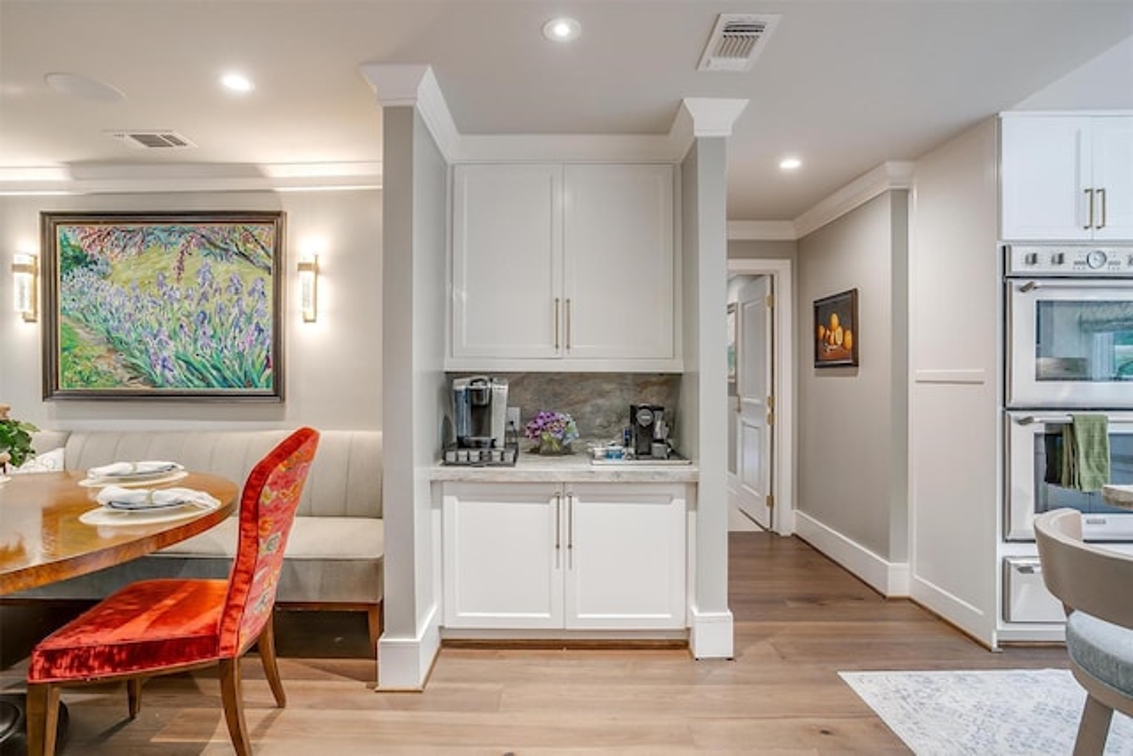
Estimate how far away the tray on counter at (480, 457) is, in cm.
261.7
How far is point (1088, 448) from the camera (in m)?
2.459
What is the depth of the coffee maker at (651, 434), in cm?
281.4
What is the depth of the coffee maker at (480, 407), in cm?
276.4
